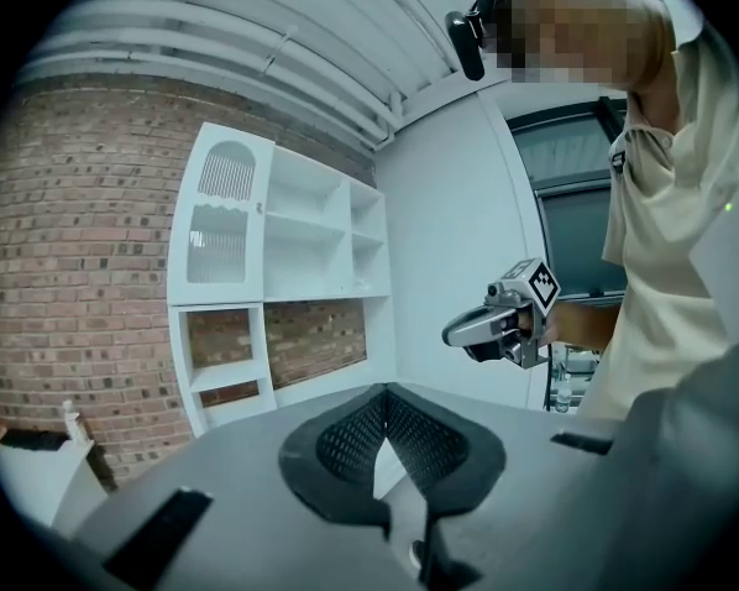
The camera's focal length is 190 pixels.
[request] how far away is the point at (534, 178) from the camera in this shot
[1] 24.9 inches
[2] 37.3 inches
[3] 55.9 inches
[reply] [2] 37.3 inches
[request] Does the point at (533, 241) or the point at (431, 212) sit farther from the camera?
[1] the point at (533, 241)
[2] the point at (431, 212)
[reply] [2] the point at (431, 212)
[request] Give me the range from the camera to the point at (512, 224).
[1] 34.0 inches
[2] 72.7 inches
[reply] [1] 34.0 inches
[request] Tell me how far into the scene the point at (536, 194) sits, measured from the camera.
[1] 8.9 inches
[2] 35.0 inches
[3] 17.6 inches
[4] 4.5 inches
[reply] [2] 35.0 inches
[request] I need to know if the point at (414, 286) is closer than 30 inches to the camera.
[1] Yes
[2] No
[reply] [2] No
